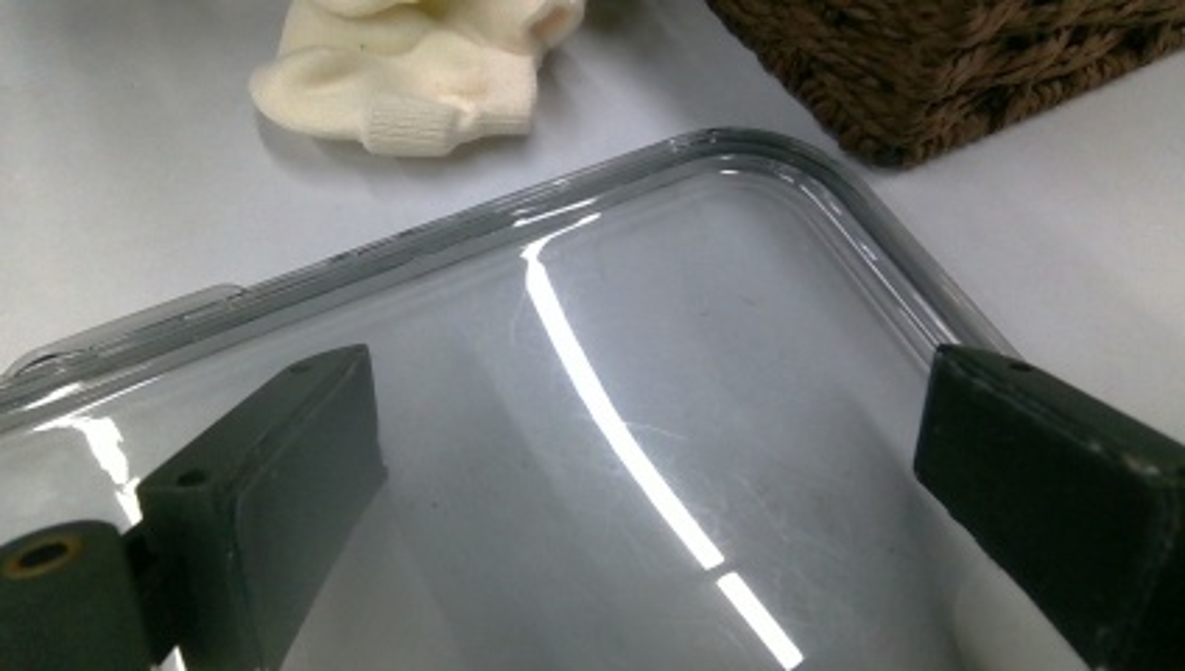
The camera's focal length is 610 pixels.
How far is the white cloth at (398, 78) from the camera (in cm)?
14.4
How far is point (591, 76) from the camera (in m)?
0.154
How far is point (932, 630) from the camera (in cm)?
9.2
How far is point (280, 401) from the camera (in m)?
0.071
